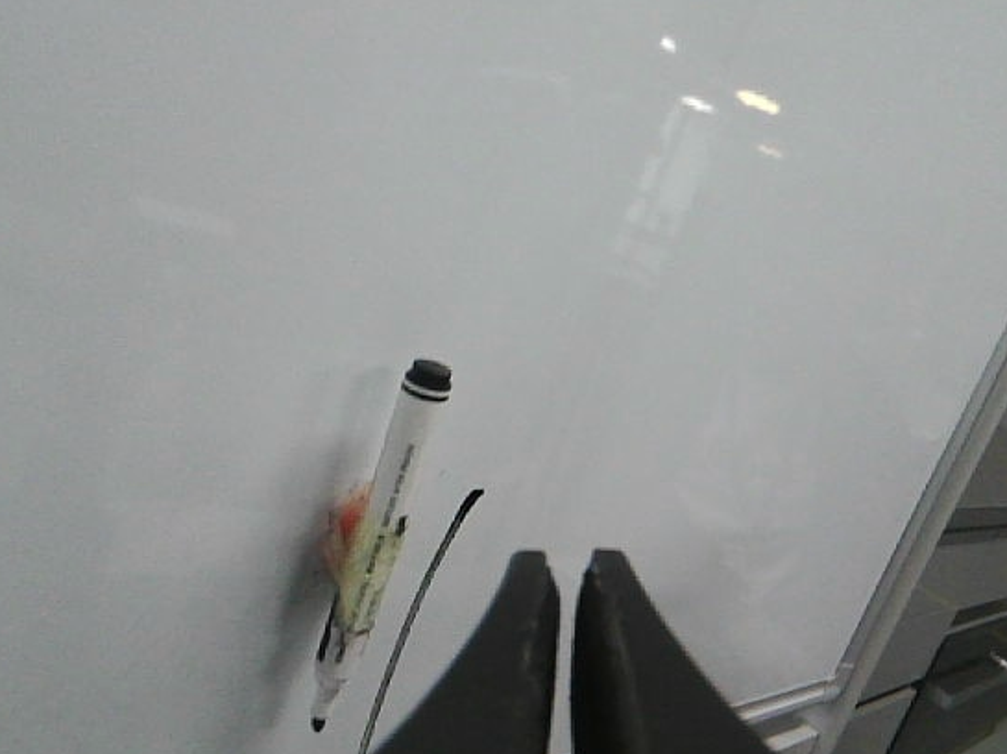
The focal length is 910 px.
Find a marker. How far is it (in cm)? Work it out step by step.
Position in the image: (363, 573)
Opposite edges: (353, 538), (397, 554)
Size in pixels = √((397 − 353)² + (554 − 538)²) = 47 px
Real size ≈ 1.5 cm
Depth = focal length × real size / size in pixels = 910 × 1.5 / 47 = 29.0 cm
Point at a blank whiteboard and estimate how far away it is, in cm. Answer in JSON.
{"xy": [712, 213], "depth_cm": 37.3}
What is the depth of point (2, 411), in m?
0.225
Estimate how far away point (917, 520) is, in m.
0.703
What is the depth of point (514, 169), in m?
0.296
